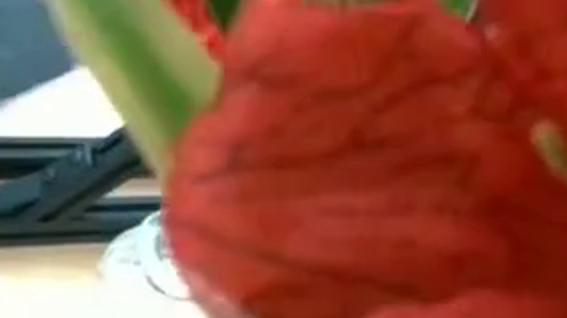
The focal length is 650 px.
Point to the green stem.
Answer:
(99, 15)

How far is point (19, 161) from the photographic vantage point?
39.0cm

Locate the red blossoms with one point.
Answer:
(497, 205)

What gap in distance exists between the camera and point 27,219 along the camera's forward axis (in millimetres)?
369

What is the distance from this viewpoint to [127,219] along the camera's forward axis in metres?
0.396

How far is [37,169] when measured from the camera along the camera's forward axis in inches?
15.48

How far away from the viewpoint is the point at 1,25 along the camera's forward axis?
11.7cm

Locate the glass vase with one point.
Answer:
(153, 253)
